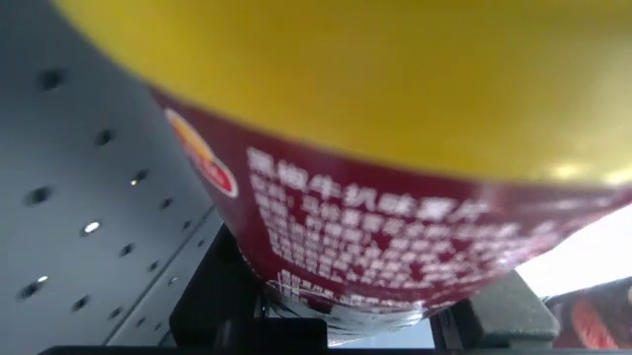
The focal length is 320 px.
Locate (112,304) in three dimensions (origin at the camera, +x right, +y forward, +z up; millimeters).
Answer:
(-86, 137, -52)

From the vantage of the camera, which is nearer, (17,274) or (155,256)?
(17,274)

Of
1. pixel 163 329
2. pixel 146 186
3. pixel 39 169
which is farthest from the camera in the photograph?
pixel 163 329

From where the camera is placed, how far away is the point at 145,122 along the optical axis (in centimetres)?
11.0

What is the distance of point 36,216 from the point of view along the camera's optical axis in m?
0.09

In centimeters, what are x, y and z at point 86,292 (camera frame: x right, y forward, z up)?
(-8.5, 12.1, -4.1)

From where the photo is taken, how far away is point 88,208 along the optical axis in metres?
0.11

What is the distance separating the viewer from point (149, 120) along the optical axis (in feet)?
0.36

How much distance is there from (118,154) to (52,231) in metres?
0.03

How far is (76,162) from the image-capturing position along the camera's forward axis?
9.4 cm

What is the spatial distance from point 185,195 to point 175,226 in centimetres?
1.6

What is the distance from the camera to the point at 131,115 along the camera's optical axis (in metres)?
0.10

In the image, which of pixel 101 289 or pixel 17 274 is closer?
pixel 17 274

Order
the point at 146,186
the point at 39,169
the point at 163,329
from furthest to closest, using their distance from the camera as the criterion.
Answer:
the point at 163,329, the point at 146,186, the point at 39,169

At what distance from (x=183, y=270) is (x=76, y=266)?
7.3 centimetres

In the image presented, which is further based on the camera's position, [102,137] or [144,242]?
[144,242]

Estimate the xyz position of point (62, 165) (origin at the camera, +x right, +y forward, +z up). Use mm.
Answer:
(-71, 91, 5)

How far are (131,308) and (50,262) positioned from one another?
62mm

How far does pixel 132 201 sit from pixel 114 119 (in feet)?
0.12

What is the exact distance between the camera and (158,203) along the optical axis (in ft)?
0.44

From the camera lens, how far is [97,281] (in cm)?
12.3

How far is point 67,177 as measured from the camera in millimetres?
95
